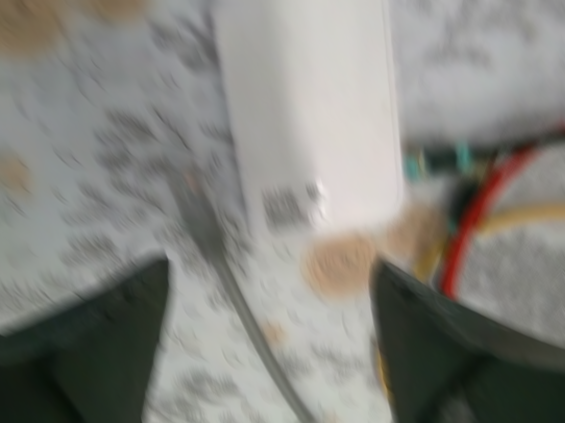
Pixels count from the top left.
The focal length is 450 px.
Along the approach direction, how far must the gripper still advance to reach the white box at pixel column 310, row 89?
7.7 centimeters
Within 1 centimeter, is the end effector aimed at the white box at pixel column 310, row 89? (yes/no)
no
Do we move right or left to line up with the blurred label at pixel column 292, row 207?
right
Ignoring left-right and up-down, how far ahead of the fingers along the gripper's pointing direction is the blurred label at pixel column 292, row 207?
4.5 centimeters
